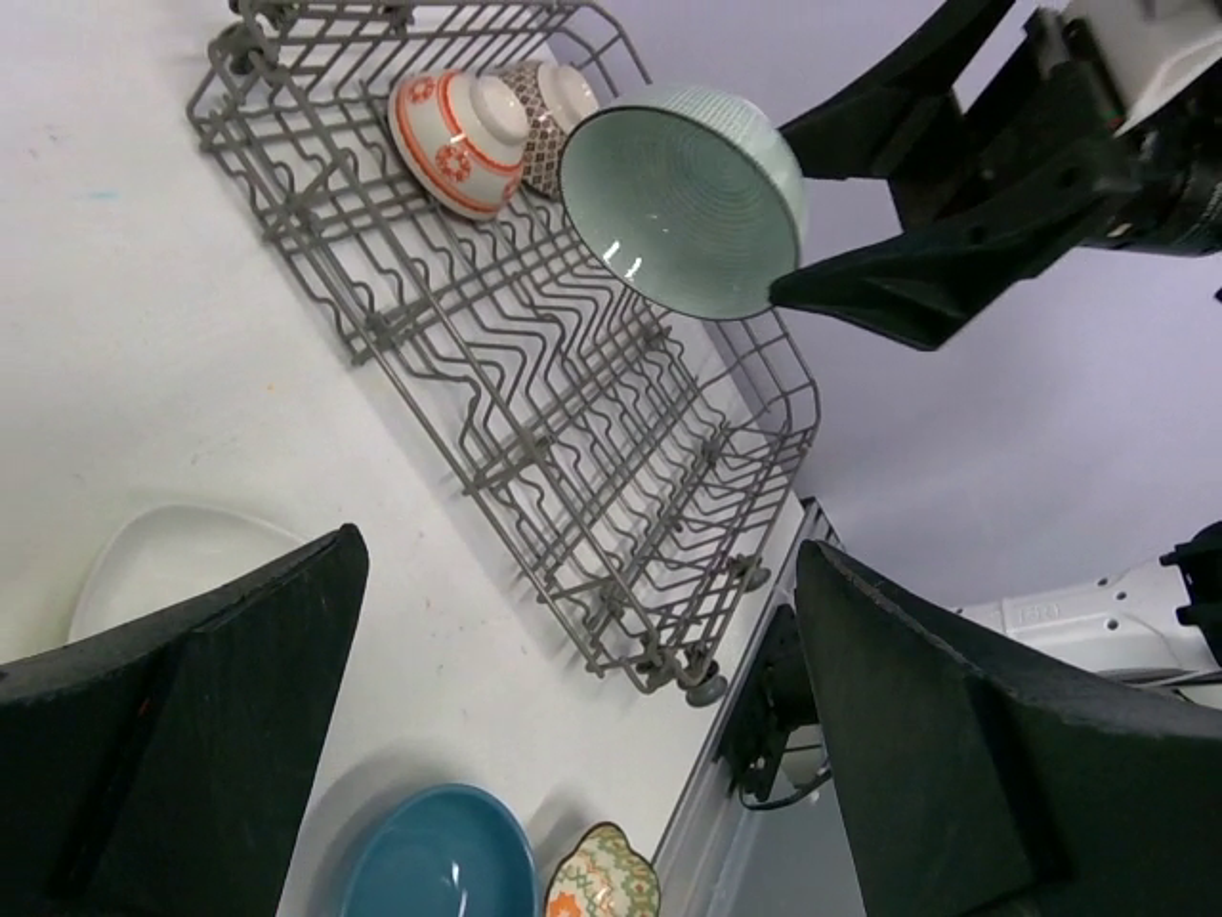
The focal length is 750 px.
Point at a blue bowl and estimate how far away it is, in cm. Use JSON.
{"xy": [451, 851], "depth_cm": 38.9}
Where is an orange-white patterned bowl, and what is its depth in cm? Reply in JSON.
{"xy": [461, 128], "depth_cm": 51.3}
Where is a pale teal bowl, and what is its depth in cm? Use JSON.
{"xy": [680, 182], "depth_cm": 30.2}
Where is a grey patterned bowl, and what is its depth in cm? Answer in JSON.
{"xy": [558, 100], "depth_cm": 60.2}
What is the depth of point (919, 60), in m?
0.29
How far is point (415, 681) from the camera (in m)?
0.42
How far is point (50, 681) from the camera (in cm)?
7.4
